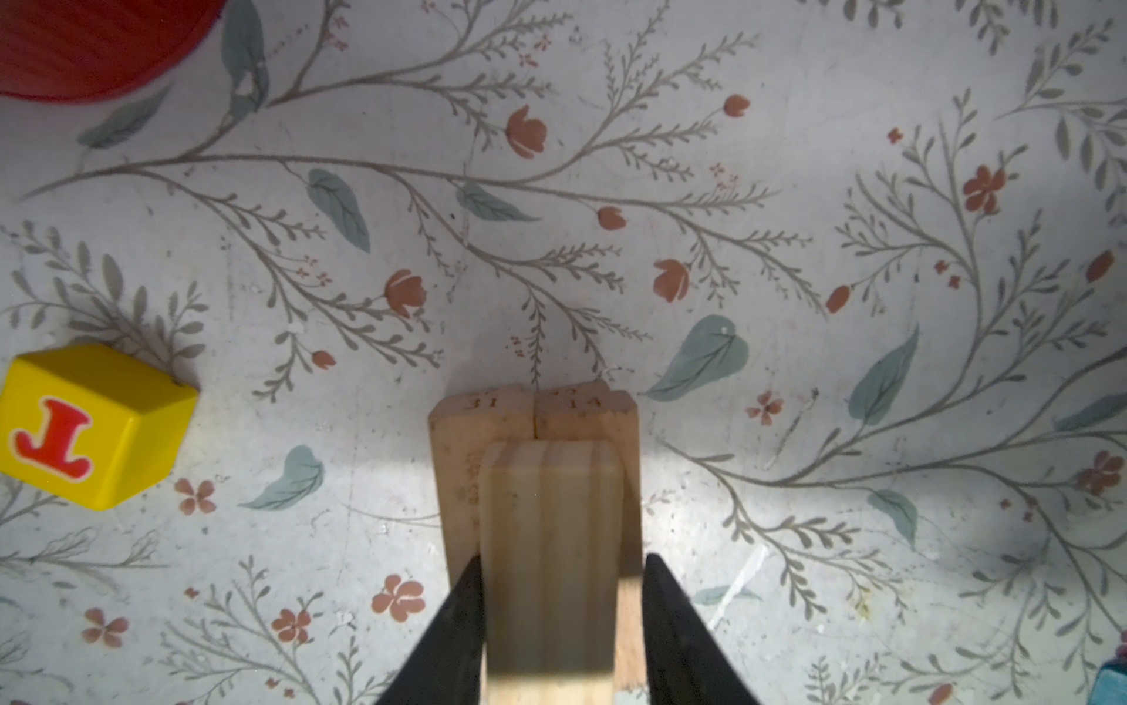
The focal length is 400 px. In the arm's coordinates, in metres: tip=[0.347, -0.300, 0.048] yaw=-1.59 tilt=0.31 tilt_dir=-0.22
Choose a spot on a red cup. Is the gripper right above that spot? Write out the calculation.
Red cup: pixel (111, 33)
Going straight down, the gripper lands at: (561, 582)
Gap right in the picture ≈ -0.100 m
Gap up in the picture ≈ 0.118 m
Picture right, in the arm's axes = (cos(yaw), sin(yaw)) = (cos(-1.59), sin(-1.59)) = (-0.019, -1.000)
Picture up, in the arm's axes = (-sin(yaw), cos(yaw)) = (1.000, -0.019)
Move = gap right × picture right + gap up × picture up = -0.100 × (-0.019, -1.000) + 0.118 × (1.000, -0.019) = (0.120, 0.098) m
Target = tip + move = (0.347, -0.300) + (0.120, 0.098) = (0.467, -0.202) m
Length of the move = √(0.120² + 0.098²) = 0.155 m
Lined up (within 0.02 m)? 0.155 ≥ 0.02, so no
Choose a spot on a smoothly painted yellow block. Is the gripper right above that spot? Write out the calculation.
Smoothly painted yellow block: pixel (95, 415)
Going straight down, the gripper lands at: (561, 582)
Gap right in the picture ≈ -0.113 m
Gap up in the picture ≈ 0.036 m
Picture right, in the arm's axes = (cos(yaw), sin(yaw)) = (cos(-1.59), sin(-1.59)) = (-0.019, -1.000)
Picture up, in the arm's axes = (-sin(yaw), cos(yaw)) = (1.000, -0.019)
Move = gap right × picture right + gap up × picture up = -0.113 × (-0.019, -1.000) + 0.036 × (1.000, -0.019) = (0.038, 0.112) m
Target = tip + move = (0.347, -0.300) + (0.038, 0.112) = (0.385, -0.188) m
Length of the move = √(0.038² + 0.112²) = 0.118 m
Lined up (within 0.02 m)? 0.118 ≥ 0.02, so no
